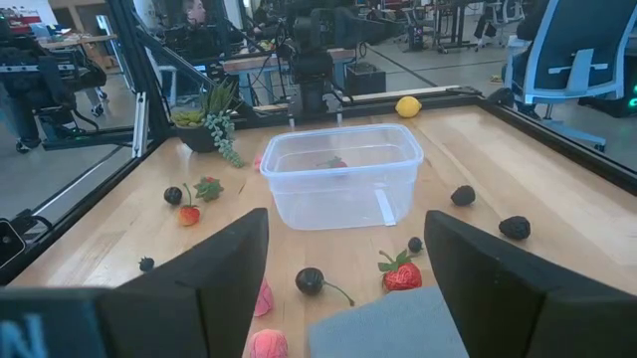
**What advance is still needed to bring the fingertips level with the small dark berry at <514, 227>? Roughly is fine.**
19 cm

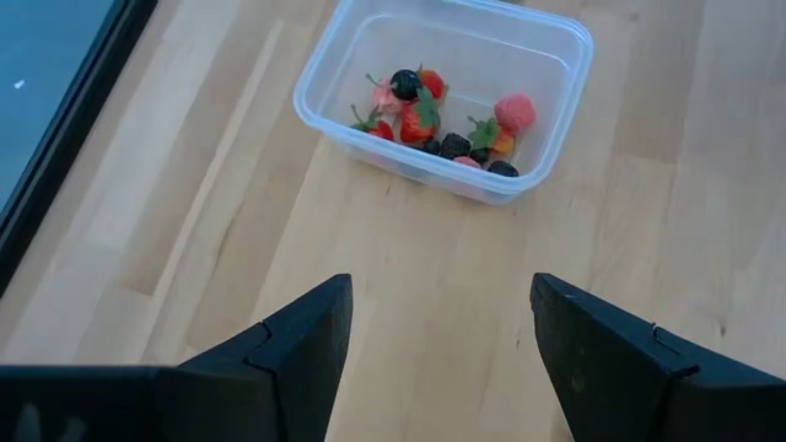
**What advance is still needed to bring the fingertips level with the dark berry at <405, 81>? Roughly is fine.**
24 cm

